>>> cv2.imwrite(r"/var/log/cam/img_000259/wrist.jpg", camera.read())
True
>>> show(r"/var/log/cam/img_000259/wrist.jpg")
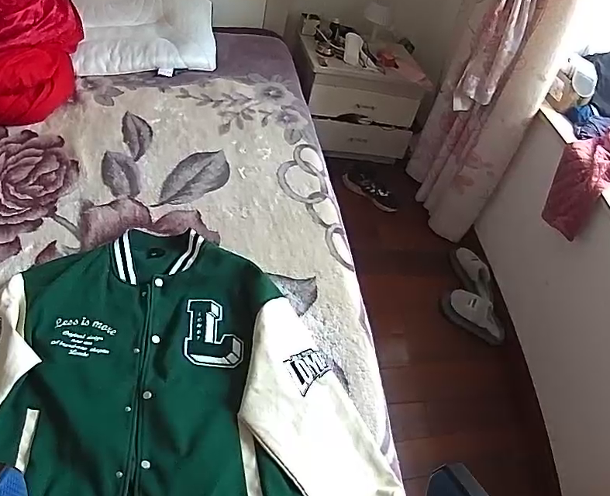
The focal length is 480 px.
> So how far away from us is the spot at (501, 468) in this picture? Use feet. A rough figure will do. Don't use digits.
Six feet
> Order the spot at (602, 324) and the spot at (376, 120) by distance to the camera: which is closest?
The spot at (602, 324)
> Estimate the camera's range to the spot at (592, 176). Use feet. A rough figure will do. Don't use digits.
Six feet
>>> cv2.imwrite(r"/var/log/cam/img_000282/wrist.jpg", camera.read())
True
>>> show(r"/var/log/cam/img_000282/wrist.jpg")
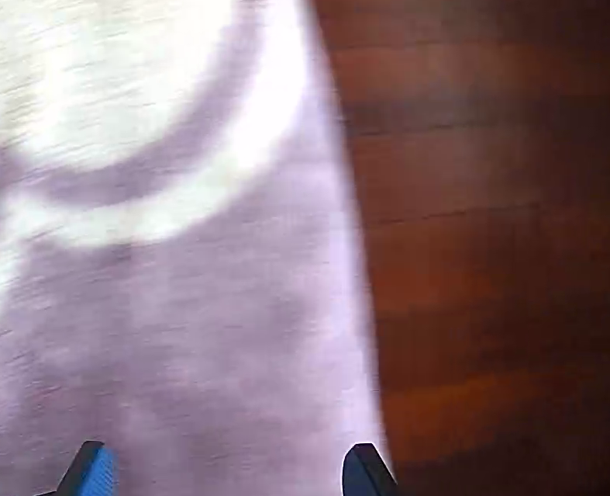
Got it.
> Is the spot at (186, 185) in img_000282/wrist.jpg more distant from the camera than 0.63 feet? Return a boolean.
False
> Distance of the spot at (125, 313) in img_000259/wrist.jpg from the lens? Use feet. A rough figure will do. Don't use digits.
Four feet
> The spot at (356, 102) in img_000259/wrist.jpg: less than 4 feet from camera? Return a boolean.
False
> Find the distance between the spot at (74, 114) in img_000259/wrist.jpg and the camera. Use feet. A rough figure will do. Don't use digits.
Six feet
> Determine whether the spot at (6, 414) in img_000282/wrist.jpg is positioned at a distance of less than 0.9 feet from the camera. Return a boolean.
True
